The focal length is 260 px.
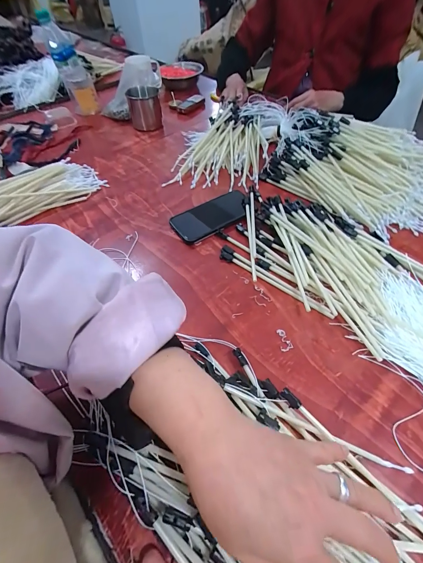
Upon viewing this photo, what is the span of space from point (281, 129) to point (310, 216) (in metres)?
0.342

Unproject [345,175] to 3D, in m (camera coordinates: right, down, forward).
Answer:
(0.261, -0.207, 0.510)

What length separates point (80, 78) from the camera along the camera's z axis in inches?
30.11

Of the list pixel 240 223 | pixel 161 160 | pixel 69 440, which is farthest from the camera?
pixel 161 160

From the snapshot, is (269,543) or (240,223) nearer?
(269,543)

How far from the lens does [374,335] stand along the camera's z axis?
35.3 centimetres

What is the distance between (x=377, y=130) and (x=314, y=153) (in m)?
0.181

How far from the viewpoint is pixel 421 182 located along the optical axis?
0.532m

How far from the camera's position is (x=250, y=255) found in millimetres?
434

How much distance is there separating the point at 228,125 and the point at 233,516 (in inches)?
27.89

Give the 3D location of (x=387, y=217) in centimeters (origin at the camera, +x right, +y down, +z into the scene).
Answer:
(32.2, -11.8, 47.8)

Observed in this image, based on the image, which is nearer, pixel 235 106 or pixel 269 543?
pixel 269 543

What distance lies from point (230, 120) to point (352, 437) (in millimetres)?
671

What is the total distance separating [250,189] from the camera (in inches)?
21.41

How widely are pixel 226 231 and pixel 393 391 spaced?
1.118 ft

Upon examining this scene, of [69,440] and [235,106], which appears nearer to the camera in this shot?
[69,440]

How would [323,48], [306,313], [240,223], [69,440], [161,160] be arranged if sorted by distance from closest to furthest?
[69,440] < [306,313] < [240,223] < [161,160] < [323,48]

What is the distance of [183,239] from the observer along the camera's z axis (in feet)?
1.552

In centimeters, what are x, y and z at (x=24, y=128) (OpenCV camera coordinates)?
(-53.0, -43.4, 74.2)

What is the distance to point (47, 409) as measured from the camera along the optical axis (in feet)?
0.615

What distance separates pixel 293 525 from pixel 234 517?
0.035 meters

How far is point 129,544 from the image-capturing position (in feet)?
0.790

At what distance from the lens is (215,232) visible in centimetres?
47.6
